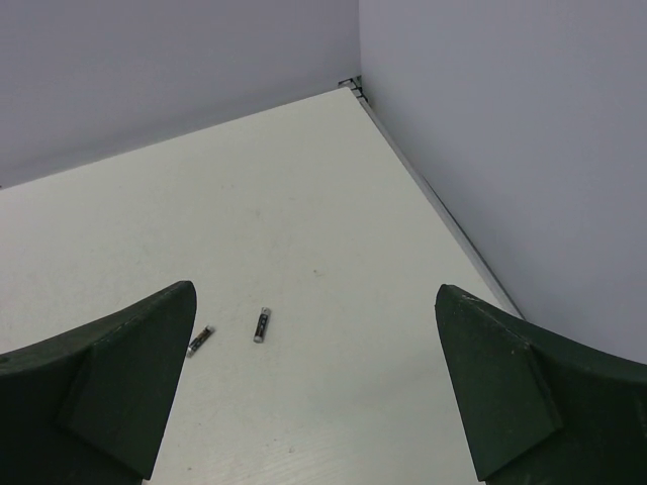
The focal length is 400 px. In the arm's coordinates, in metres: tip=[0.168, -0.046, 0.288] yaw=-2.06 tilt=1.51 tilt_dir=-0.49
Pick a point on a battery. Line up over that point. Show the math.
Battery: pixel (266, 312)
Going straight down, the gripper lands at: (356, 440)
Error right in the picture ≈ -0.097 m
Error up in the picture ≈ 0.140 m
Picture right, in the arm's axes = (cos(yaw), sin(yaw)) = (cos(-2.06), sin(-2.06)) = (-0.470, -0.883)
Picture up, in the arm's axes = (-sin(yaw), cos(yaw)) = (0.883, -0.470)
Move = error right × picture right + error up × picture up = -0.097 × (-0.470, -0.883) + 0.140 × (0.883, -0.470) = (0.169, 0.020) m
Target = tip + move = (0.168, -0.046) + (0.169, 0.020) = (0.337, -0.026) m
Length of the move = √(0.169² + 0.020²) = 0.170 m
Lined up already (within 0.02 m)? 0.170 ≥ 0.02, so no
